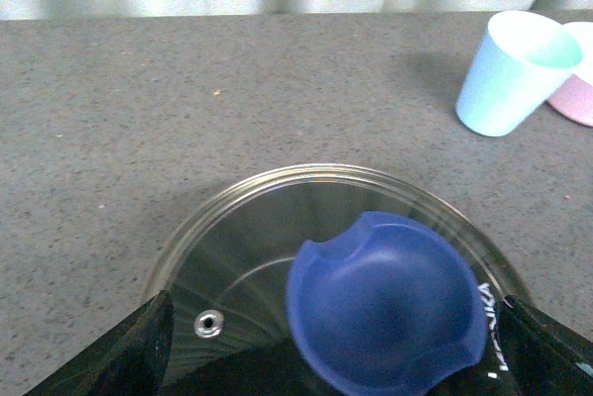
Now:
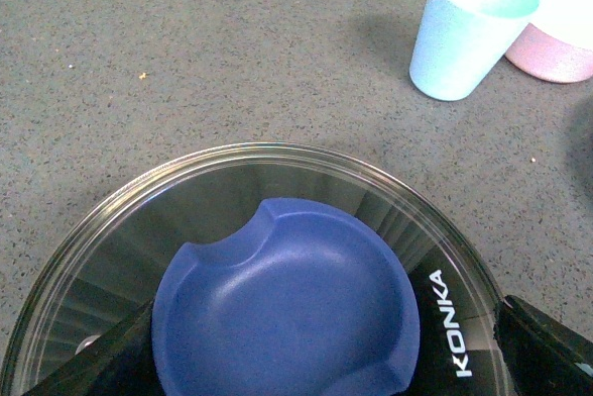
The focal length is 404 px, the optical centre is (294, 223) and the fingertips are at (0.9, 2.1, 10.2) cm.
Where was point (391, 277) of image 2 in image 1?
[462, 281]
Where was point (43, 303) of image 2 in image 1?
[164, 280]
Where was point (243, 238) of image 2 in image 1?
[347, 239]
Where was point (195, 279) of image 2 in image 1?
[316, 268]
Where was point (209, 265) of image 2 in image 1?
[325, 258]
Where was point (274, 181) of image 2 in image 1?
[346, 197]
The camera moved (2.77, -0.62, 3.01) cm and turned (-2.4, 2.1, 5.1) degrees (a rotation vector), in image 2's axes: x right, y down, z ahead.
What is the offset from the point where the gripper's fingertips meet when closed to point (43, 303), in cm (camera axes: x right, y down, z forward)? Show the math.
Same point in image 1: (164, 280)
Lens distortion: small
Corrected for the turn = (164, 280) rotated by (2.4, -2.1, -5.1) degrees = (153, 275)
Shift in x = 153 - 43 = 110 px
Pixels from centre = 153 - 294 = -141 px
Depth = (focal length * move right - pixels from centre * move ahead) / shift = (404 * 2.77 - (-141) * 3.01) / 110 = (1119.08 - (-424.41)) / 110 = 1543.49 / 110 = 14.0 cm
Right of the camera = (x - centre x) * depth / focal length = (43 - 294) * 14.0 / 404 = -8.7 cm
Down from the camera = (y - centre y) * depth / focal length = (303 - 223) * 14.0 / 404 = 2.8 cm
Offset = (right, down, depth) - fingertips = (-8.7, 2.8, 14.0) - (0.9, 2.1, 10.2) = (-9.6, 0.7, 3.8) cm
Would the fingertips close on that exact spot? no
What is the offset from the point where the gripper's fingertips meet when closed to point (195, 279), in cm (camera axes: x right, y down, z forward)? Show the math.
Same point in image 1: (316, 268)
Lens distortion: small
Corrected for the turn = (316, 268) rotated by (2.4, -2.1, -5.1) degrees = (304, 249)
Shift in x = 304 - 195 = 109 px
Pixels from centre = 304 - 294 = 10 px
Depth = (focal length * move right - pixels from centre * move ahead) / shift = (404 * 2.77 - 10 * 3.01) / 109 = (1119.08 - 30.1) / 109 = 1088.98 / 109 = 10.0 cm
Right of the camera = (x - centre x) * depth / focal length = (195 - 294) * 10.0 / 404 = -2.5 cm
Down from the camera = (y - centre y) * depth / focal length = (279 - 223) * 10.0 / 404 = 1.4 cm
Offset = (right, down, depth) - fingertips = (-2.5, 1.4, 10.0) - (0.9, 2.1, 10.2) = (-3.4, -0.7, -0.2) cm
Would the fingertips close on that exact spot? maybe
